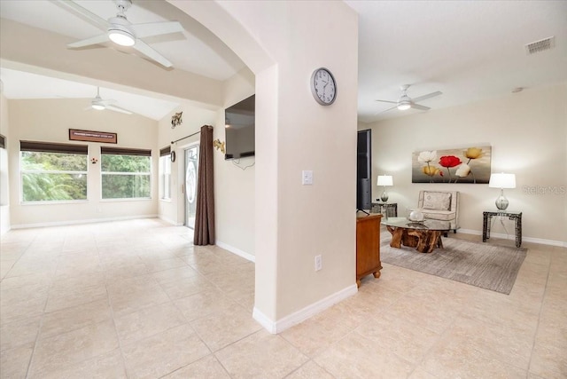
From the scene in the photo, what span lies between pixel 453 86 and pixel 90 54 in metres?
5.37

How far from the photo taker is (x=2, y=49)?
2.46 metres

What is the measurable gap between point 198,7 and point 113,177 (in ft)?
22.7

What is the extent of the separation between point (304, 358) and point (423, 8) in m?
3.14

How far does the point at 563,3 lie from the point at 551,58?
142 cm

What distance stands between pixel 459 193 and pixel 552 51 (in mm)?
2827

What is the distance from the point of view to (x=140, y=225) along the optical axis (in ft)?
20.7

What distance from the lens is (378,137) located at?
6.62 metres

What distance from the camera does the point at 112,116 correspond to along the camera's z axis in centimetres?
675

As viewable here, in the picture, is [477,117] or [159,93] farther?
[477,117]

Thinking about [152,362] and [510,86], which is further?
[510,86]

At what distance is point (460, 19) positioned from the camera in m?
2.50

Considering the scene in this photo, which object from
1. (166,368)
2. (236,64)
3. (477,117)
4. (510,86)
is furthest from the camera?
(477,117)

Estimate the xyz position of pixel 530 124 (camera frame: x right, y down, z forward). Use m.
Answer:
(4.40, -1.15, 4.39)

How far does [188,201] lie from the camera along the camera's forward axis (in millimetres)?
6148

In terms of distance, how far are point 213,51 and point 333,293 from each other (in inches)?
123

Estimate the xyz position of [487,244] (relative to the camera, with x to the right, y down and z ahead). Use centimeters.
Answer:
(353, 95, 427)

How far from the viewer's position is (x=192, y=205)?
6.00 meters

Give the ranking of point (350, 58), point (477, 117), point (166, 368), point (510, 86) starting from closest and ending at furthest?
point (166, 368), point (350, 58), point (510, 86), point (477, 117)

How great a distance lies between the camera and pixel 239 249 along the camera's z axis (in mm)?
3756

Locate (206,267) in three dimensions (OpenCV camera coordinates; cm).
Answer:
(-101, 102, 323)

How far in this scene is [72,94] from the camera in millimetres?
5742
